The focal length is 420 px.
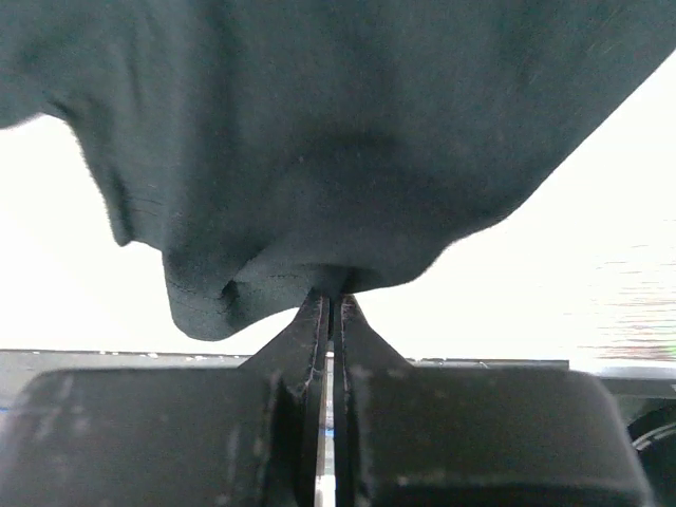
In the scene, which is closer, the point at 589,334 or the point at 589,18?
the point at 589,18

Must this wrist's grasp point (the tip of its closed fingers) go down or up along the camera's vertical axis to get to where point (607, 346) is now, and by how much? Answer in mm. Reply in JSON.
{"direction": "down", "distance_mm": 23}

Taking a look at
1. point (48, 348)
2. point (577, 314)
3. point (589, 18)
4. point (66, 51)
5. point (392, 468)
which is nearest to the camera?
point (392, 468)

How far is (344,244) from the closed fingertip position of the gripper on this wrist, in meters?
0.026

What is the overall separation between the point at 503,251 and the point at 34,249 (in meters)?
0.229

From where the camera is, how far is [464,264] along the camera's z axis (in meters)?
0.168

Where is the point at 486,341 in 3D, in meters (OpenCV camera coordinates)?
(0.067, 0.040, 0.187)

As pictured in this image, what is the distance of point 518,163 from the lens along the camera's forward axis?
140mm

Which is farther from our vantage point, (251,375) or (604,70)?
(604,70)

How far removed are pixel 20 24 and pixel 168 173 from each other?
65 mm

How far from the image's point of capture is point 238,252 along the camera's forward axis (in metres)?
0.177

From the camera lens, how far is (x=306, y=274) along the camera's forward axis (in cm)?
17.3

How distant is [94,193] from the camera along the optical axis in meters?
0.185

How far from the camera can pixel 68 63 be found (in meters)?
0.147

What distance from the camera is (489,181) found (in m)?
0.146

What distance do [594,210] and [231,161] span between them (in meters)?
0.134

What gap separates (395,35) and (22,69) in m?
0.134

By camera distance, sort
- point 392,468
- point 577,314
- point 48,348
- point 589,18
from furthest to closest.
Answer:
point 48,348
point 577,314
point 589,18
point 392,468

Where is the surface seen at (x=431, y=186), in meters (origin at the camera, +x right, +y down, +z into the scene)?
(0.034, -0.024, 0.152)

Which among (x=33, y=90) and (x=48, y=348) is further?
(x=48, y=348)

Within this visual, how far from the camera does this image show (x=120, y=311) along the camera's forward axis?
0.739 feet

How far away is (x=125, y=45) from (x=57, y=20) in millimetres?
22

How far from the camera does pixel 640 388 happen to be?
18.3 centimetres

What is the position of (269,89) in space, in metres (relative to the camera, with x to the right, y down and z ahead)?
(-0.024, -0.056, 0.141)

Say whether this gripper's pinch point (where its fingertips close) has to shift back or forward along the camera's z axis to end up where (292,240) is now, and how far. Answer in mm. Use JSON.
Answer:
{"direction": "forward", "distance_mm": 19}

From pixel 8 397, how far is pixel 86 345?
0.106 m

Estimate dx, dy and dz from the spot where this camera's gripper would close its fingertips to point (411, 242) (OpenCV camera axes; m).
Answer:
(0.031, -0.022, 0.013)
